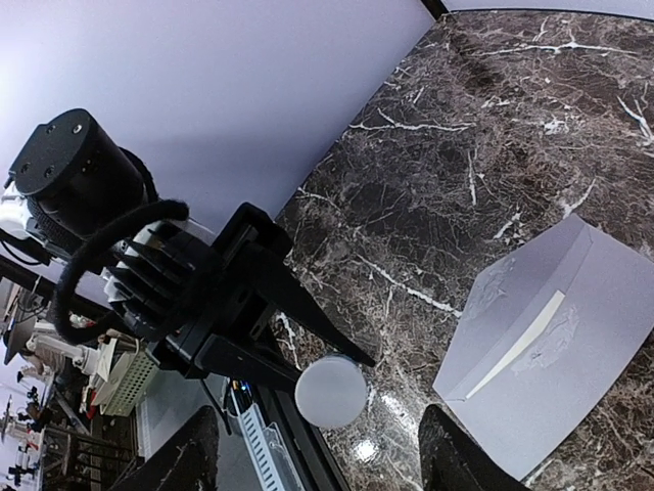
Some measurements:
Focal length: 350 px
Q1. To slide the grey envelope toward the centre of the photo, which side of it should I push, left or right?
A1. right

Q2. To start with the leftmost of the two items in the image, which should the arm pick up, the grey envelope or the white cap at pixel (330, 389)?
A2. the white cap

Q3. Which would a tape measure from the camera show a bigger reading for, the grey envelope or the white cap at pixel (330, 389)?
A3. the grey envelope

